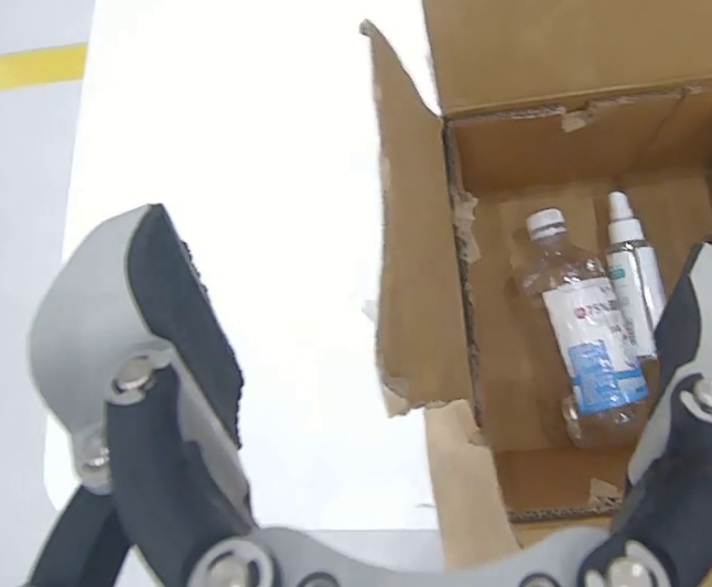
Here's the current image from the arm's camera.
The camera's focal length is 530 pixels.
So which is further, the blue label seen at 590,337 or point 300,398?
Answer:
point 300,398
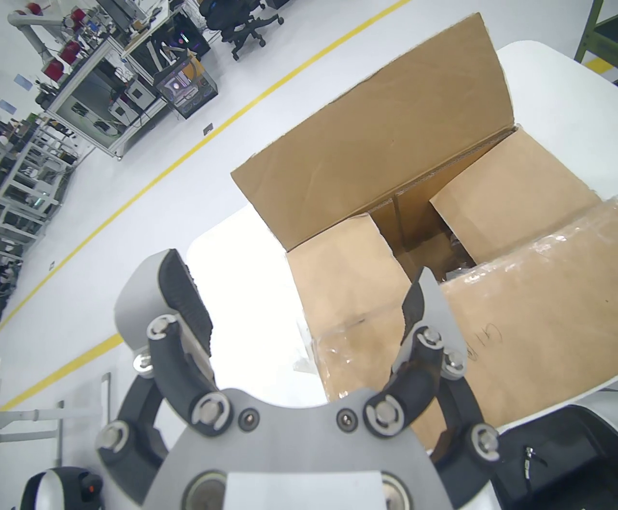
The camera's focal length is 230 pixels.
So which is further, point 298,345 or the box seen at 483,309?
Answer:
point 298,345
